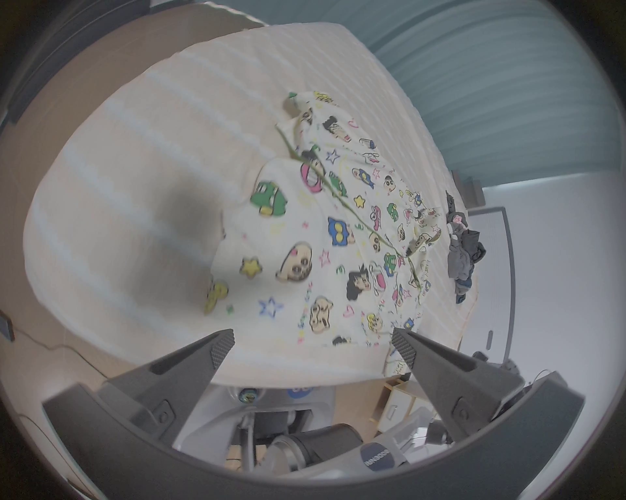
The depth of the point at x=340, y=371 is 25.2cm.
For the point at x=186, y=245 versus the point at x=392, y=229, closer to the camera is the point at x=186, y=245.
The scene depth at the point at x=275, y=196 is 18.4cm.
Looking at the point at x=254, y=188 and the point at x=338, y=202, what sits nearer the lens is the point at x=254, y=188.
The distance between the lens and the point at x=360, y=284 is 27.3cm.
distance from the point at x=360, y=284 to the point at x=340, y=371 is roughly 15.8cm
From the point at x=275, y=196 to the point at x=254, y=188 it is 3.1cm.
